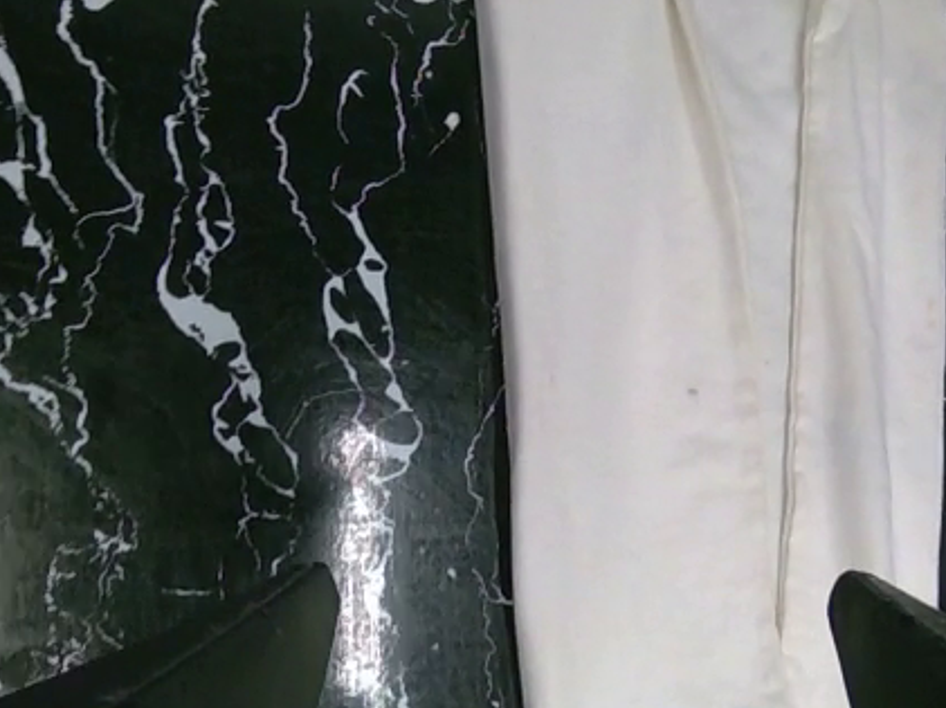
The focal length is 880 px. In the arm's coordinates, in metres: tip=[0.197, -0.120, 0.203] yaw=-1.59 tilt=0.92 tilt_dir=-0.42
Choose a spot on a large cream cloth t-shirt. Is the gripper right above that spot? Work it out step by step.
Large cream cloth t-shirt: at (717, 106)
Going straight down, the gripper lands at: (349, 508)
Offset right in the image ≈ 0.156 m
Offset up in the image ≈ 0.172 m
Image right, in the arm's axes = (cos(yaw), sin(yaw)) = (cos(-1.59), sin(-1.59)) = (-0.019, -1.000)
Image up, in the arm's axes = (-sin(yaw), cos(yaw)) = (1.000, -0.019)
Move = offset right * image right + offset up * image up = 0.156 * (-0.019, -1.000) + 0.172 * (1.000, -0.019) = (0.169, -0.159) m
Goal = tip + move = (0.197, -0.120) + (0.169, -0.159) = (0.366, -0.279) m
Length of the move = sqrt(0.169^2 + (-0.159)^2) = 0.232 m
Lined up (within 0.02 m)? 0.232 >= 0.02, so no
